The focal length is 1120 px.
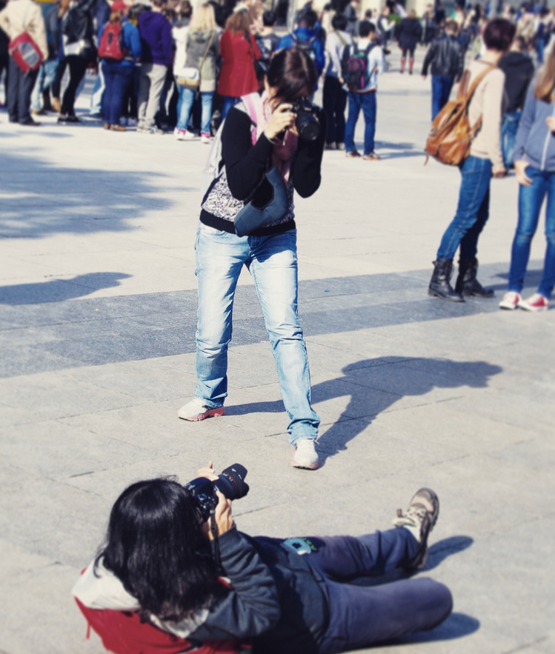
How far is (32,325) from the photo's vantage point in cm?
638

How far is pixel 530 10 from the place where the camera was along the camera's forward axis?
192ft

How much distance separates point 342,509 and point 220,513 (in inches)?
54.1

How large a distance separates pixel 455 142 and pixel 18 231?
3445 millimetres

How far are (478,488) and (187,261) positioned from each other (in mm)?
4128

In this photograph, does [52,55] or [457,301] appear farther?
[52,55]

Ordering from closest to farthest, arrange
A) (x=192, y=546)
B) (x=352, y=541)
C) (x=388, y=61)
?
(x=192, y=546) < (x=352, y=541) < (x=388, y=61)

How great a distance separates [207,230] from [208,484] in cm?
193

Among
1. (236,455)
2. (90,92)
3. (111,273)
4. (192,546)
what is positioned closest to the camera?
(192,546)

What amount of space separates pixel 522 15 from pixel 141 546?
47802 millimetres

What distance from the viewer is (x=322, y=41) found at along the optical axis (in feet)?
57.2

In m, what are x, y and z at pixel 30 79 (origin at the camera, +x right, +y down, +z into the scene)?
(-3.21, -3.21, 14.47)

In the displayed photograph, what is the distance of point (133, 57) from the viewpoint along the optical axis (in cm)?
1530

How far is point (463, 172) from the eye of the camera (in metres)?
8.02

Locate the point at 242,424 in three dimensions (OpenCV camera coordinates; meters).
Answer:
(-0.16, 0.46, 5.26)

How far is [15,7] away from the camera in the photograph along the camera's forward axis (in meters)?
14.2

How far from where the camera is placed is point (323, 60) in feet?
53.4

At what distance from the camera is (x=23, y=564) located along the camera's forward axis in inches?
143

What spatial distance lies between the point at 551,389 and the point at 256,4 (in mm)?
13494

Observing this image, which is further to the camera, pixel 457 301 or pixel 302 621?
pixel 457 301

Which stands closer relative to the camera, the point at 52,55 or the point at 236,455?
the point at 236,455

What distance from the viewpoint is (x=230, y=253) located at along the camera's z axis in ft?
16.0

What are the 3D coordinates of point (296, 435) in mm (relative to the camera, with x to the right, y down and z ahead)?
(82, 464, 4779)
